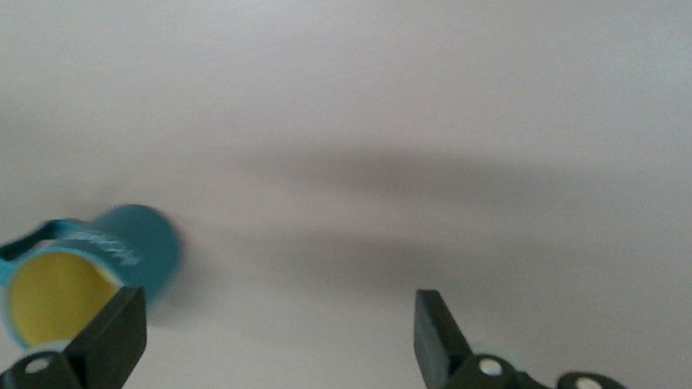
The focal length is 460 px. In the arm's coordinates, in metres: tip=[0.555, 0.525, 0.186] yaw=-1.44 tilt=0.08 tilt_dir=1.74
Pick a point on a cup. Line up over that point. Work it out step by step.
Cup: pixel (58, 273)
Going straight down, the gripper lands at: (320, 180)
Offset right in the picture ≈ -0.176 m
Offset up in the picture ≈ -0.051 m
Picture right, in the arm's axes = (cos(yaw), sin(yaw)) = (cos(-1.44), sin(-1.44)) = (0.130, -0.991)
Picture up, in the arm's axes = (-sin(yaw), cos(yaw)) = (0.991, 0.130)
Move = offset right × picture right + offset up × picture up = -0.176 × (0.130, -0.991) + (-0.051) × (0.991, 0.130) = (-0.073, 0.168) m
Goal = tip + move = (0.555, 0.525) + (-0.073, 0.168) = (0.482, 0.693) m
Distance to move = √((-0.073)² + 0.168²) = 0.183 m
Lined up already (within 0.02 m)? 0.183 ≥ 0.02, so no
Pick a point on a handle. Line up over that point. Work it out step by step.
Handle: pixel (6, 255)
Going straight down, the gripper lands at: (320, 180)
Offset right in the picture ≈ -0.213 m
Offset up in the picture ≈ -0.040 m
Picture right, in the arm's axes = (cos(yaw), sin(yaw)) = (cos(-1.44), sin(-1.44)) = (0.130, -0.991)
Picture up, in the arm's axes = (-sin(yaw), cos(yaw)) = (0.991, 0.130)
Move = offset right × picture right + offset up × picture up = -0.213 × (0.130, -0.991) + (-0.040) × (0.991, 0.130) = (-0.067, 0.206) m
Goal = tip + move = (0.555, 0.525) + (-0.067, 0.206) = (0.488, 0.731) m
Distance to move = √((-0.067)² + 0.206²) = 0.217 m
Lined up already (within 0.02 m)? 0.217 ≥ 0.02, so no
